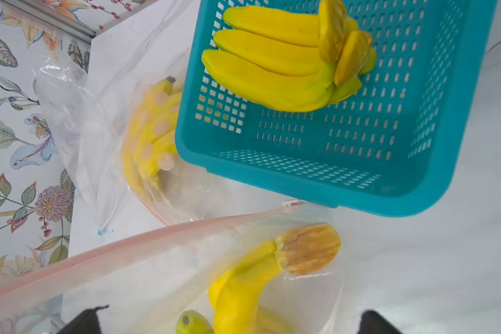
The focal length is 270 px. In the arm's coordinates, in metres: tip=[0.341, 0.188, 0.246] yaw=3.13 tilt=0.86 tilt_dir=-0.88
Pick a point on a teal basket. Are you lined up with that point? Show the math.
Teal basket: pixel (368, 154)
Going straight down, the gripper lands at: (362, 261)
Gap right in the image ≈ 0.013 m
Gap up in the image ≈ 0.107 m
Image right, in the arm's axes = (cos(yaw), sin(yaw)) = (cos(3.13), sin(3.13)) = (-1.000, 0.012)
Image up, in the arm's axes = (-sin(yaw), cos(yaw)) = (-0.012, -1.000)
Move = gap right × image right + gap up × image up = 0.013 × (-1.000, 0.012) + 0.107 × (-0.012, -1.000) = (-0.014, -0.107) m
New position = tip + move = (0.341, 0.188) + (-0.014, -0.107) = (0.327, 0.081) m
Distance to move = √((-0.014)² + (-0.107)²) = 0.108 m
Lined up (within 0.02 m)? 0.108 ≥ 0.02, so no
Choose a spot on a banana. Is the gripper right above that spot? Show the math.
Banana: pixel (283, 93)
Going straight down, the gripper lands at: (362, 261)
Gap right in the image ≈ -0.050 m
Gap up in the image ≈ 0.160 m
Image right, in the arm's axes = (cos(yaw), sin(yaw)) = (cos(3.13), sin(3.13)) = (-1.000, 0.012)
Image up, in the arm's axes = (-sin(yaw), cos(yaw)) = (-0.012, -1.000)
Move = gap right × image right + gap up × image up = -0.050 × (-1.000, 0.012) + 0.160 × (-0.012, -1.000) = (0.048, -0.161) m
New position = tip + move = (0.341, 0.188) + (0.048, -0.161) = (0.389, 0.027) m
Distance to move = √(0.048² + (-0.161)²) = 0.168 m
Lined up (within 0.02 m)? 0.168 ≥ 0.02, so no
